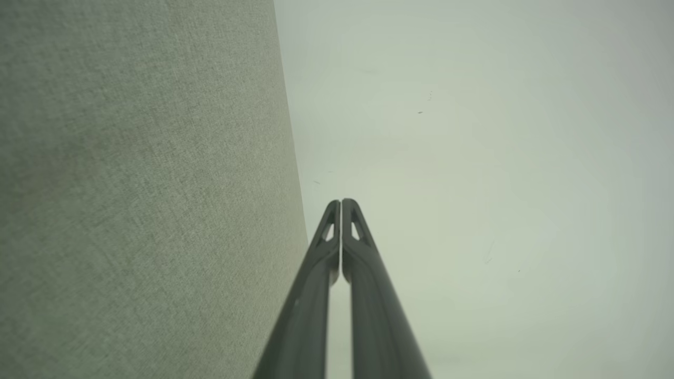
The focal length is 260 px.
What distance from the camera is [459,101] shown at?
419 millimetres
